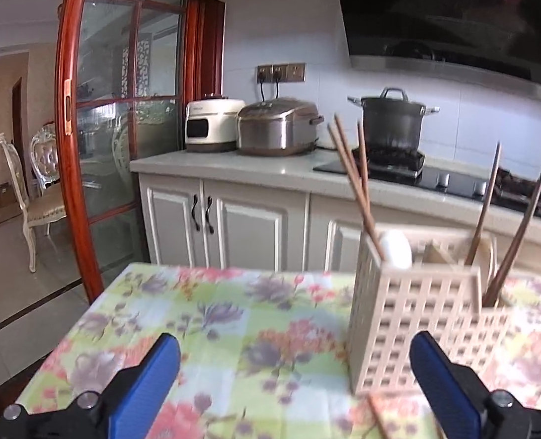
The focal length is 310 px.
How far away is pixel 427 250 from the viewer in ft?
0.865

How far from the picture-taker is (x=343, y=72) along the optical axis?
1183 mm

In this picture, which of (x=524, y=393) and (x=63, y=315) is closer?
(x=524, y=393)

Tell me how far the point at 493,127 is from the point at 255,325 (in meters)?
1.143

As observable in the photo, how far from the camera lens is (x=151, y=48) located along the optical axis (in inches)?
49.30

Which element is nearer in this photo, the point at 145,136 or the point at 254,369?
the point at 254,369

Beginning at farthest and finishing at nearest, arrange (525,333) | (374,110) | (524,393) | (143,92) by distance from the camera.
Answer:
(143,92)
(374,110)
(525,333)
(524,393)

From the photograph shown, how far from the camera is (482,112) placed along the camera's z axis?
92.4 centimetres

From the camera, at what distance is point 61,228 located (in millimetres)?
2673

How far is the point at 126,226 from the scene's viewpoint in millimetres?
1386

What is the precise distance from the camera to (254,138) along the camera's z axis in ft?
3.490

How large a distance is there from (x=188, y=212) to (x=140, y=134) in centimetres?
58.8

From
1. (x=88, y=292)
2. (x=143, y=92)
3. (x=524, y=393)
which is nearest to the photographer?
(x=524, y=393)

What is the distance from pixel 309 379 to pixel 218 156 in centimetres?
96.3

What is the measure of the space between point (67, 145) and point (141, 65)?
0.533m

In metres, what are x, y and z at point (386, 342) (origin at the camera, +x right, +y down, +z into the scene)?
(0.093, 0.098, 0.220)

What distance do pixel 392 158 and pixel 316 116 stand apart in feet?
1.356

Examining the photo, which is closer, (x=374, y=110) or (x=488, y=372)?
(x=488, y=372)

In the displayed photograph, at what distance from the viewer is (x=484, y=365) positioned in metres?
0.223

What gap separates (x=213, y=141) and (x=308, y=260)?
0.639m

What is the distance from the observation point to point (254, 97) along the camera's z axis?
1448 millimetres

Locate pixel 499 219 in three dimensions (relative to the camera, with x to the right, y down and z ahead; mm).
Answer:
(486, -14, 525)

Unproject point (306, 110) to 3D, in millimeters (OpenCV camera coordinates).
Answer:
(128, -406, 1088)
